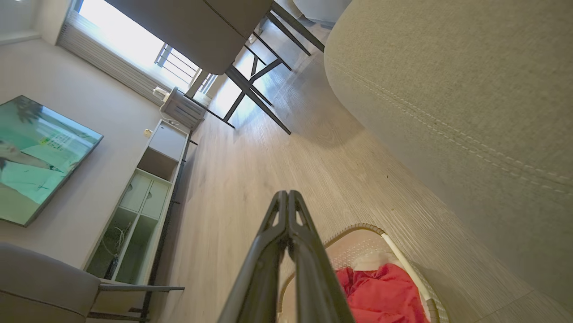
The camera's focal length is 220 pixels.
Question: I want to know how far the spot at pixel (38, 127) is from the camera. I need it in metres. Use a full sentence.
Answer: The camera's distance to the spot at pixel (38, 127) comes out to 1.88 m.

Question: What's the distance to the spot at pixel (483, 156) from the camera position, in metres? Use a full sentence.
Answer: The distance from the camera to the spot at pixel (483, 156) is 0.18 m.

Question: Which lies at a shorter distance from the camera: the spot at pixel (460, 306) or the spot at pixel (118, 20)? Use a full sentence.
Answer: Between the spot at pixel (460, 306) and the spot at pixel (118, 20), the one more in the foreground is the spot at pixel (460, 306).

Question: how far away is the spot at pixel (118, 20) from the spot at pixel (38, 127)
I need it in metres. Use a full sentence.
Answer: As the crow flies, the spot at pixel (38, 127) to the spot at pixel (118, 20) is 1.98 m.

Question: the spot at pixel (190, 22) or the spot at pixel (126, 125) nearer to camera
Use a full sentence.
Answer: Comparing how far the spot at pixel (190, 22) and the spot at pixel (126, 125) are from the camera, the nearer is the spot at pixel (190, 22).

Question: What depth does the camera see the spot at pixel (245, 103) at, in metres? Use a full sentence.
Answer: Relative to the camera, the spot at pixel (245, 103) sits at a depth of 2.00 m.

